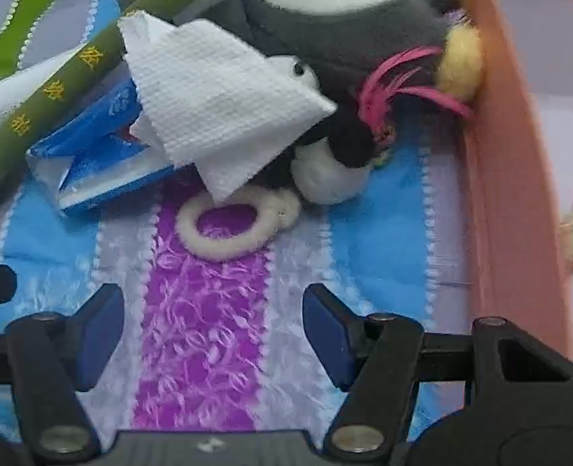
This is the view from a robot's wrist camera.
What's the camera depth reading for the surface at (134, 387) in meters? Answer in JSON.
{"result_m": 0.287}
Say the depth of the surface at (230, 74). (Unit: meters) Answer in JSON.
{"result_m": 0.273}
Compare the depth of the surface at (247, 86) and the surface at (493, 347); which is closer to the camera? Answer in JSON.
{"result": "surface at (493, 347)"}
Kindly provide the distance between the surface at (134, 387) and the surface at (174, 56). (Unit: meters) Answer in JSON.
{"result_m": 0.201}
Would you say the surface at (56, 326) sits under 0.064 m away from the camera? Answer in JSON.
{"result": false}
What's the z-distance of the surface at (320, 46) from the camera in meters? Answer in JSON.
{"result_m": 0.313}
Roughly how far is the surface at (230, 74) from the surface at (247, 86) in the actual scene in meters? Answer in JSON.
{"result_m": 0.012}
